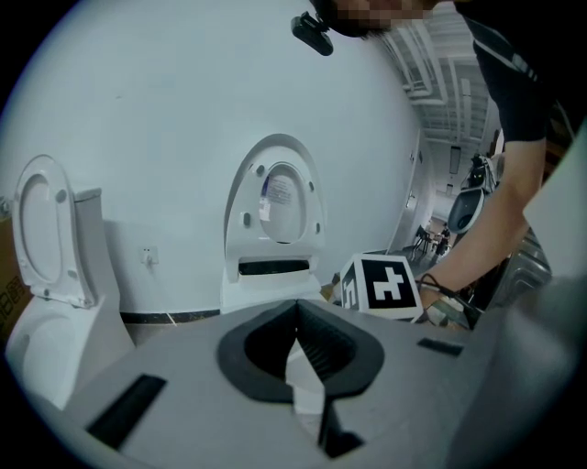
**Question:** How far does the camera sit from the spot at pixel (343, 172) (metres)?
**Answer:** ~0.785 metres.

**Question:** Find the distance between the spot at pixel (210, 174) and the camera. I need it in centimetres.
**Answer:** ~44.3 centimetres.

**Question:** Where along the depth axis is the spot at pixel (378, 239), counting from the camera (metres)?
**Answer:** ~1.436 metres.

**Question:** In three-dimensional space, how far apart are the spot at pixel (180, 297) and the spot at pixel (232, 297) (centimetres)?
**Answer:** ~39.9 centimetres.

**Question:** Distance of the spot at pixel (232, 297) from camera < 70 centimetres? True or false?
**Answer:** True.

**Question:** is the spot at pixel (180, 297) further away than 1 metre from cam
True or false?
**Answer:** False.

